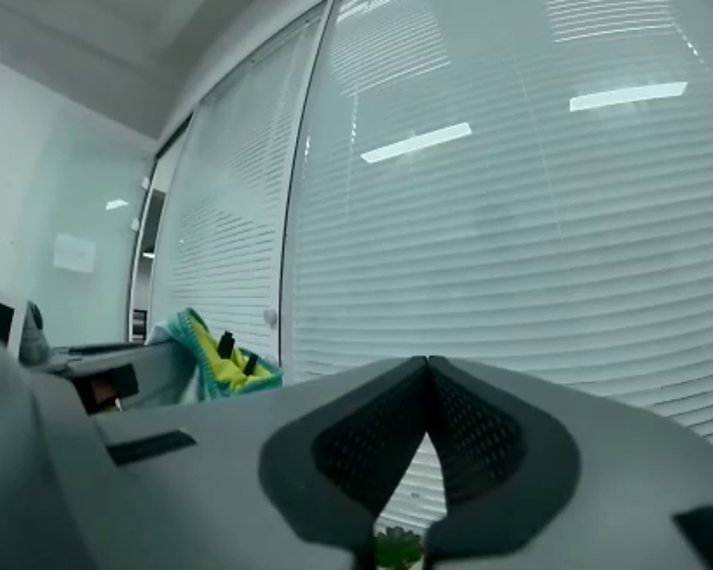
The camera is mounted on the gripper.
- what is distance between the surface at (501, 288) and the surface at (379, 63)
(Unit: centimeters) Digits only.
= 61.2
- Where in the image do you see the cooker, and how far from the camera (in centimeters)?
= can't see any cooker
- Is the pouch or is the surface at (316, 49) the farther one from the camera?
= surface at (316, 49)
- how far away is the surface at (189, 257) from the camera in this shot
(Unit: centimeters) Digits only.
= 101.5
